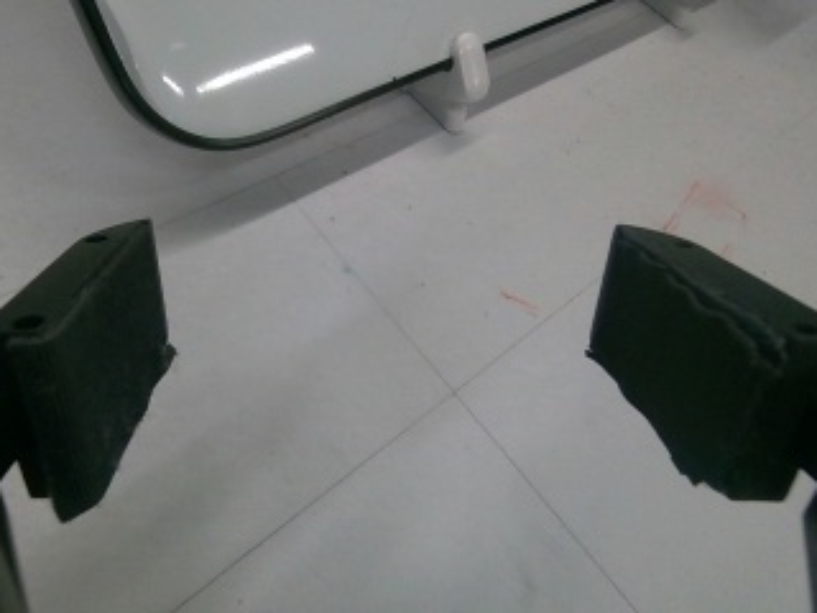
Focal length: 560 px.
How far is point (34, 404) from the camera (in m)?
0.068
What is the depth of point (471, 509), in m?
0.147
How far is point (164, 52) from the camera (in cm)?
14.1
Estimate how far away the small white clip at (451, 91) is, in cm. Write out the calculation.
True span ≈ 2.9 cm
Edge pixels: (430, 114), (484, 57)
Span in the image = √((484 - 430)² + (114 - 57)²) = 79 px
Distance = focal length × true span / span in the image = 560 × 2.9 / 79 = 20.6 cm
